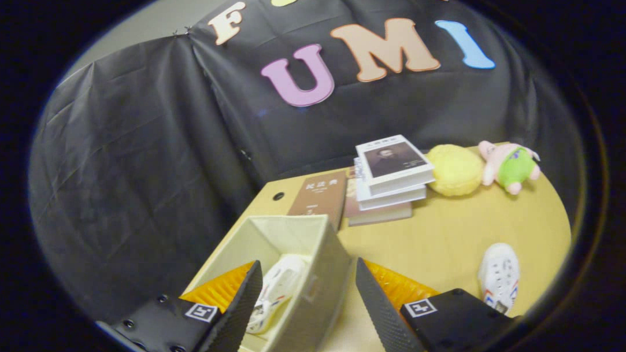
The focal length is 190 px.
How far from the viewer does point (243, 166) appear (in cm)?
100.9

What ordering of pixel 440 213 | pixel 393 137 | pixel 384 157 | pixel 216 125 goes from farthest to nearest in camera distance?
pixel 216 125 → pixel 393 137 → pixel 384 157 → pixel 440 213

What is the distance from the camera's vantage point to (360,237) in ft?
1.39

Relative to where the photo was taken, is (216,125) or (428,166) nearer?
(428,166)

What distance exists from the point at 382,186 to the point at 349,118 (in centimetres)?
49.3

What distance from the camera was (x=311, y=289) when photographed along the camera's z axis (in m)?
0.20

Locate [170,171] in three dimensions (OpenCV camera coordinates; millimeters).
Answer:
(-627, -40, 665)

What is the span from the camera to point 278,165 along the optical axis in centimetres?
105.6

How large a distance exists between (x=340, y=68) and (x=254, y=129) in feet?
1.85

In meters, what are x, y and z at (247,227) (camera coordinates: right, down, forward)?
(-0.138, 0.121, 0.366)

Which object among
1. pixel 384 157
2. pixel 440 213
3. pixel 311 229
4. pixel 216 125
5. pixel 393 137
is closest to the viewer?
pixel 311 229

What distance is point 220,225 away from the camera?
0.83 m

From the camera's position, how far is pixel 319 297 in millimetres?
213

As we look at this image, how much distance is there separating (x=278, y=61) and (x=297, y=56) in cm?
9.7

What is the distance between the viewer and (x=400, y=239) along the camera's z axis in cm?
37.0

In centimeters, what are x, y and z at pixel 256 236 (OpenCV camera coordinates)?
(-12.2, 14.6, 37.5)

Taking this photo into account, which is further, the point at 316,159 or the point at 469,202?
the point at 316,159

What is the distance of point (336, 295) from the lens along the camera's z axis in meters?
0.27

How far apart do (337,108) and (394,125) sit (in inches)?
10.11

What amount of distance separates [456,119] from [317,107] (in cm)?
61.7

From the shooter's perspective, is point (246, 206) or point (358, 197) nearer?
point (358, 197)

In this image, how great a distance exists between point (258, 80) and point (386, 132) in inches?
26.35

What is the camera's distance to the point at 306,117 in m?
0.85
